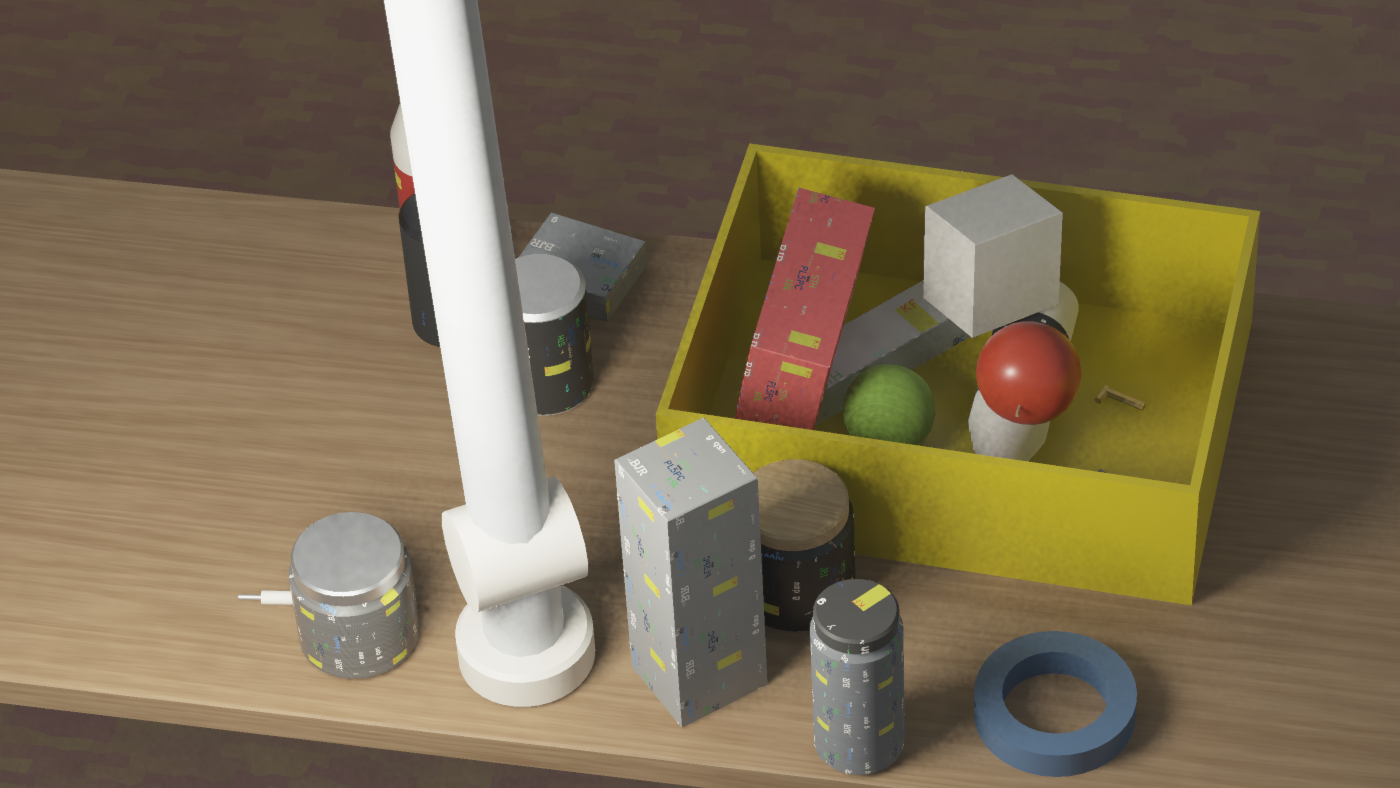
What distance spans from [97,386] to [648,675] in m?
0.54

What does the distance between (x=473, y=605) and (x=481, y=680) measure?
0.08m

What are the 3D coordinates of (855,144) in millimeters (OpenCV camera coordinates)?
(175, -280, 4636)

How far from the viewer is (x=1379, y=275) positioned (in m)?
4.45

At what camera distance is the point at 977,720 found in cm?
295.0

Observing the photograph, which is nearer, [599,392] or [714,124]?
[599,392]

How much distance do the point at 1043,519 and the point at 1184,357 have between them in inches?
10.48

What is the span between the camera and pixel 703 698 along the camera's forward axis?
2963mm

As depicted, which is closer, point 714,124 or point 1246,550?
point 1246,550

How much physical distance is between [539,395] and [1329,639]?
2.070 ft

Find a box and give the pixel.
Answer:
(692, 571)

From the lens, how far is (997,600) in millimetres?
3044

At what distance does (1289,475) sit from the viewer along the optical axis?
3.12 metres

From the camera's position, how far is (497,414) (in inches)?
111.16

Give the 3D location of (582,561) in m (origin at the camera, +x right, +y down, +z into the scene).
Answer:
(-0.083, 0.118, 2.918)

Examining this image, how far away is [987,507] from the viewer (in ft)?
9.88

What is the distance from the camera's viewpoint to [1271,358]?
126.21 inches
